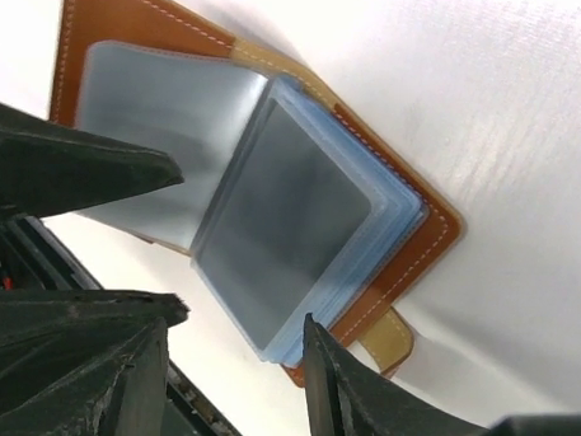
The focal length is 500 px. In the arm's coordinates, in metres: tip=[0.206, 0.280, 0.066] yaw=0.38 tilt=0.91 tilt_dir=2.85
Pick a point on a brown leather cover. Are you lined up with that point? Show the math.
Brown leather cover: at (108, 8)
Where the gripper would land if it went straight down: (314, 297)
Gap right in the picture ≈ -0.064 m
Gap up in the picture ≈ 0.095 m
Picture right, in the arm's axes = (cos(yaw), sin(yaw)) = (cos(0.38), sin(0.38)) = (0.929, 0.371)
Picture up, in the arm's axes = (-sin(yaw), cos(yaw)) = (-0.371, 0.929)
Move = gap right * picture right + gap up * picture up = -0.064 * (0.929, 0.371) + 0.095 * (-0.371, 0.929) = (-0.095, 0.065) m
New position = tip + move = (0.206, 0.280) + (-0.095, 0.065) = (0.111, 0.345) m
Length of the move = sqrt((-0.095)^2 + 0.065^2) = 0.115 m
Lined up (within 0.02 m)? 0.115 >= 0.02, so no
